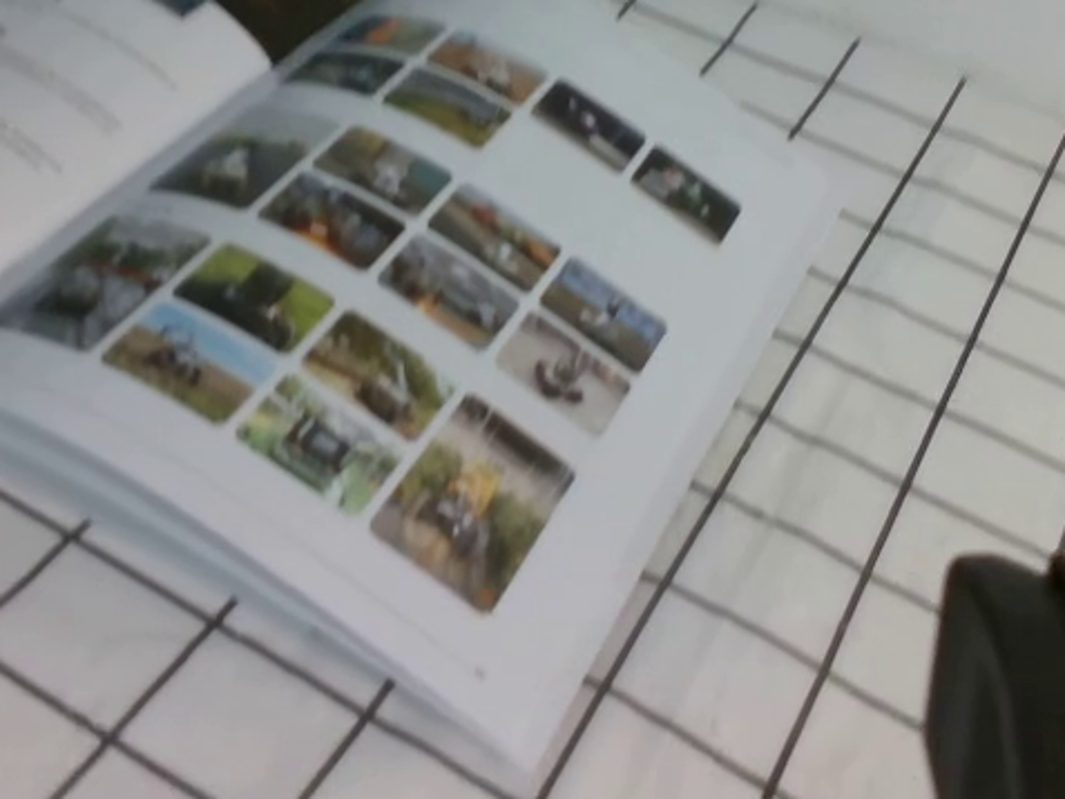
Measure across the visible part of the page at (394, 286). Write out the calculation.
Real span ~ 19.8 cm
Edges: (179, 151), (690, 471)
Span in the image = sqrt((690 - 179)**2 + (471 - 151)**2) = 603 px
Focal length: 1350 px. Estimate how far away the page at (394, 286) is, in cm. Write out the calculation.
Depth = focal length * real span / span in the image = 1350 * 19.8 / 603 = 44.3 cm
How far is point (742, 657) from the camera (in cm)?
38.1
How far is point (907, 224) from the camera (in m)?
0.532
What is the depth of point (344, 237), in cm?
42.2
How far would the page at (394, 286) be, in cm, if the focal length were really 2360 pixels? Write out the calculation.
Depth = focal length * real span / span in the image = 2360 * 19.8 / 603 = 77.5 cm
